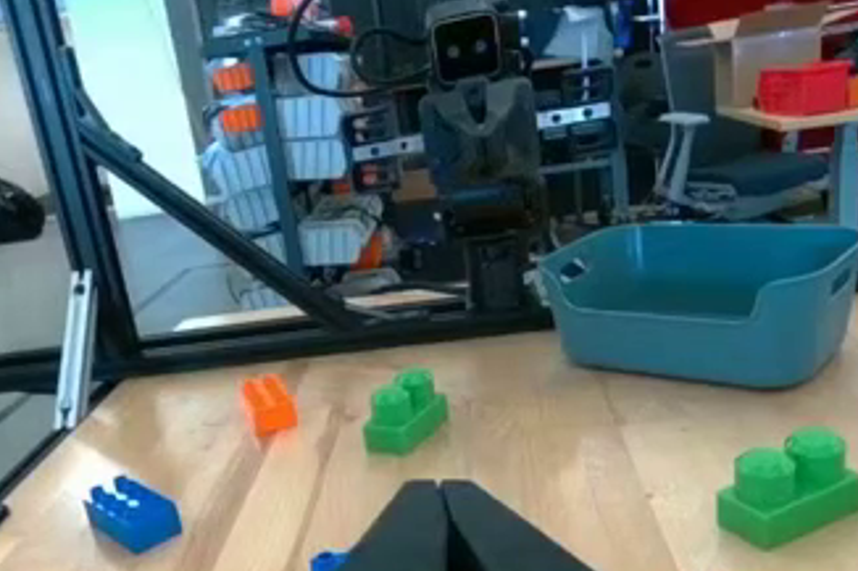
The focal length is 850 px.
If the image were cropped to keep only x >= width / 2, would the green block seen at (798, 490) be cut out?
Answer:
no
Is the green block seen at (798, 490) inside a full-height crop that spans from the image's right edge to the gripper?
Answer:
yes
